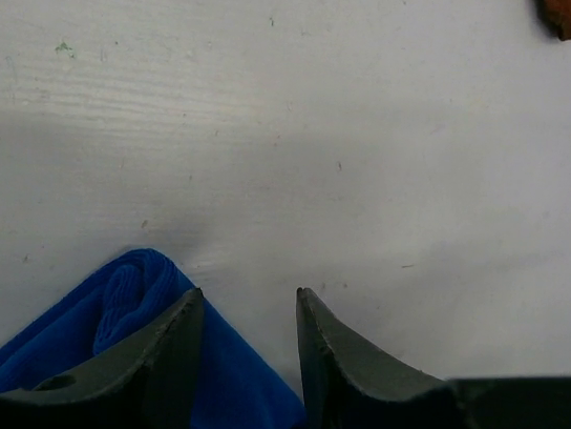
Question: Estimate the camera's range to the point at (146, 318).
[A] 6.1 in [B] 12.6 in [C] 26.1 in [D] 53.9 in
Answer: A

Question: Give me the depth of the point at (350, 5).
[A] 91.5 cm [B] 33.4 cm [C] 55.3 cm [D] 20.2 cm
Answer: D

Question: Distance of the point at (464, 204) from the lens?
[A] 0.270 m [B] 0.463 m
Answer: A

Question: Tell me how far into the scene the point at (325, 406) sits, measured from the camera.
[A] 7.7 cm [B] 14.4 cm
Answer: A

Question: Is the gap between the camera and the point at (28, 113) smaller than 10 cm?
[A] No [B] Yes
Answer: A

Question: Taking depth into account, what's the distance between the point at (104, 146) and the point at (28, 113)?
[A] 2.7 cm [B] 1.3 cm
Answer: A

